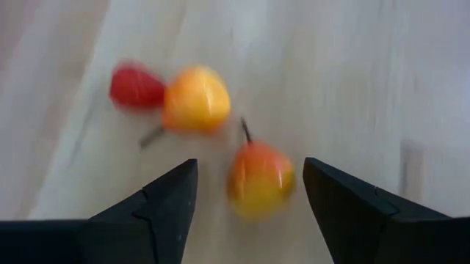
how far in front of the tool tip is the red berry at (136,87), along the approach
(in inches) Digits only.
0.7

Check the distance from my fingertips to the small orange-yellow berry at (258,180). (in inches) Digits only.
0.6

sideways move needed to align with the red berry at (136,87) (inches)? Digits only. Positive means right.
-2.2

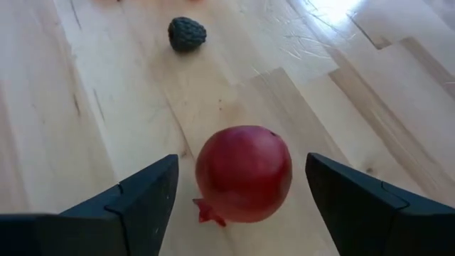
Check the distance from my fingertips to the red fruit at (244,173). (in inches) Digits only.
0.5

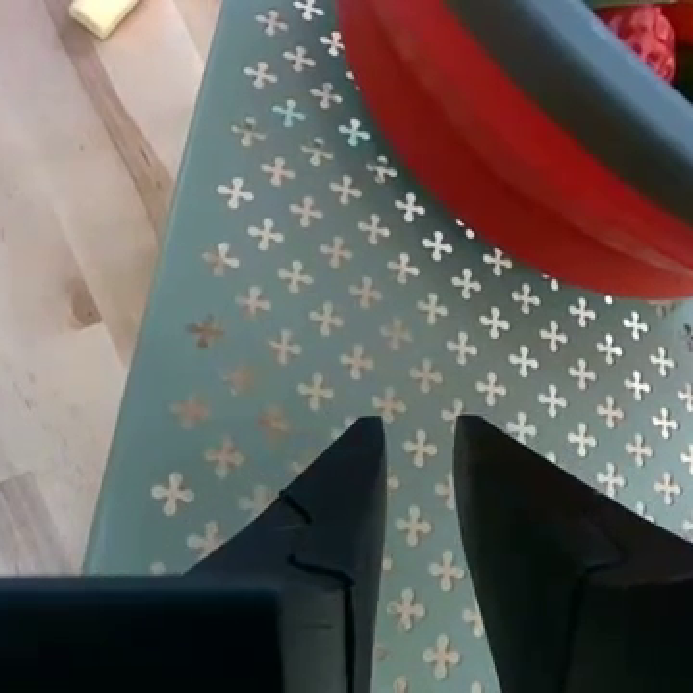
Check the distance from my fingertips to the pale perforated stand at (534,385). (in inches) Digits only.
1.8

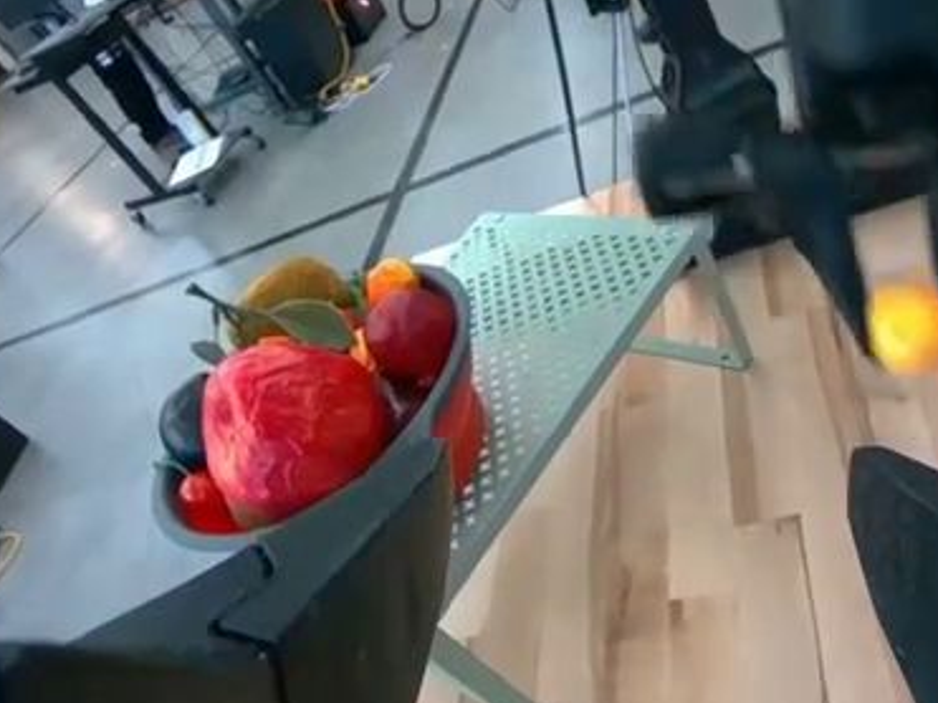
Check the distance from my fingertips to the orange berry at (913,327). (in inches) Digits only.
8.1

